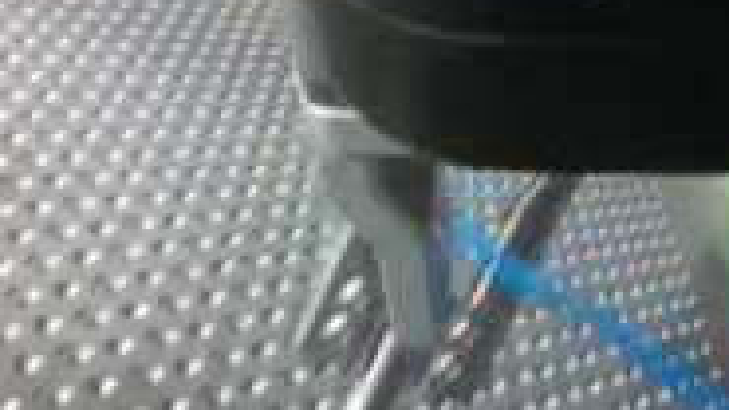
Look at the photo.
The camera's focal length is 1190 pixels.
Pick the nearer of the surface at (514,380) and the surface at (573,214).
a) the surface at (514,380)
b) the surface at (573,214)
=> a
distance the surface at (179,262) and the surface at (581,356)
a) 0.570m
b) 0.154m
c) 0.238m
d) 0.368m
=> b
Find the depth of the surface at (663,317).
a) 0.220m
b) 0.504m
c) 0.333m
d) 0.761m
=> b
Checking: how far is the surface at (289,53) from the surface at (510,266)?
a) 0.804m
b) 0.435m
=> b
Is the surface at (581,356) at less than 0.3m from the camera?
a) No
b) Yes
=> a
